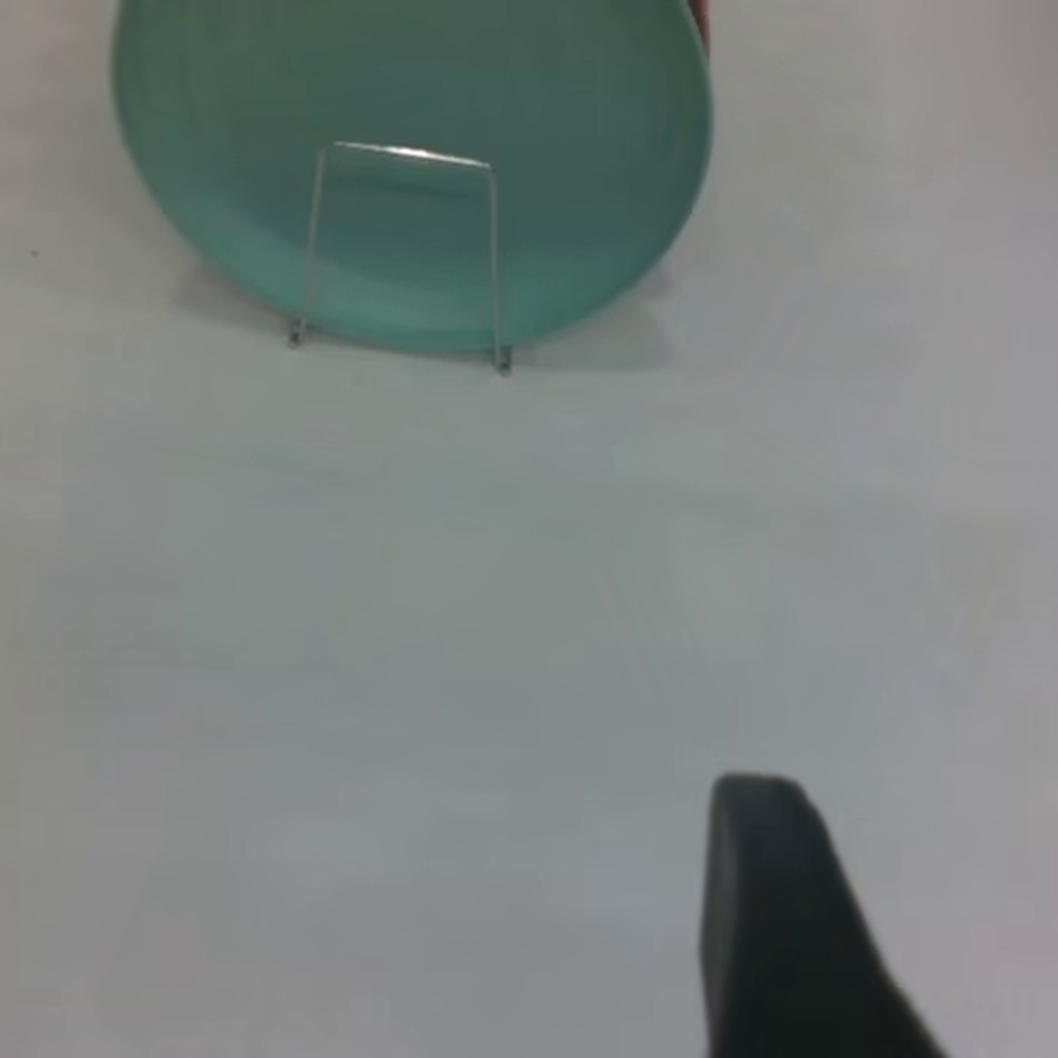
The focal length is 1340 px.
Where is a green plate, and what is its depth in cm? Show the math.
Pixel: (397, 78)
Opposite edges: (146, 187), (702, 187)
Size in pixels = 702 - 146 = 556 px
Real size: about 20.8 cm
Depth = focal length * real size / size in pixels = 1340 * 20.8 / 556 = 50.1 cm
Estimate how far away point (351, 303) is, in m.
0.538
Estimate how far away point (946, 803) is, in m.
0.452
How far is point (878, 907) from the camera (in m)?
0.433
